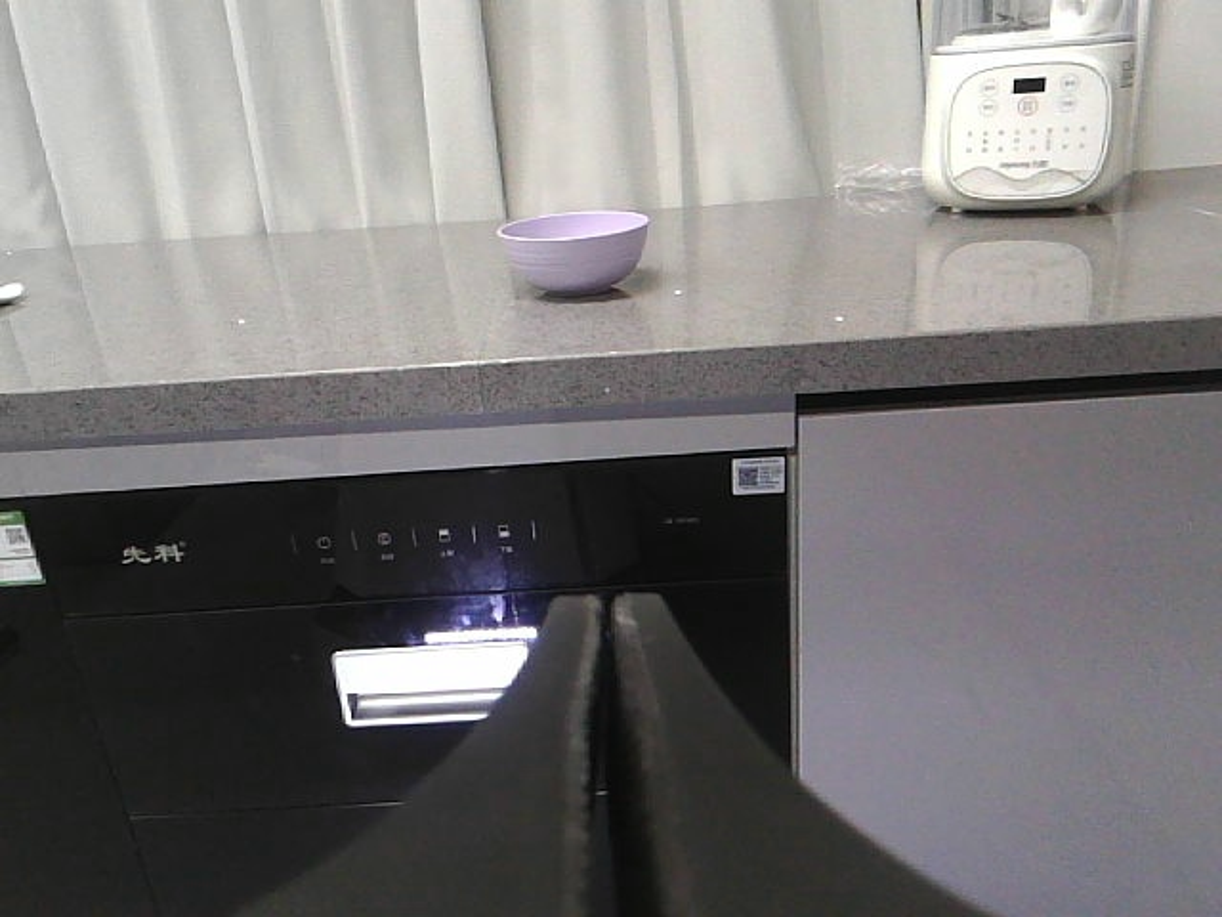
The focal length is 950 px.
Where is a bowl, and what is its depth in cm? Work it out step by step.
Position in the image: (571, 249)
Opposite edges: (508, 258), (641, 250)
Span in pixels = sqrt((641 - 508)^2 + (258 - 250)^2) = 133 px
Real span ≈ 11.2 cm
Depth = focal length * real span / span in pixels = 950 * 11.2 / 133 = 80.0 cm
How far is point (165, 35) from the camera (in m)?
1.18
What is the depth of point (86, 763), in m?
0.83
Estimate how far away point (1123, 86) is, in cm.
93.0
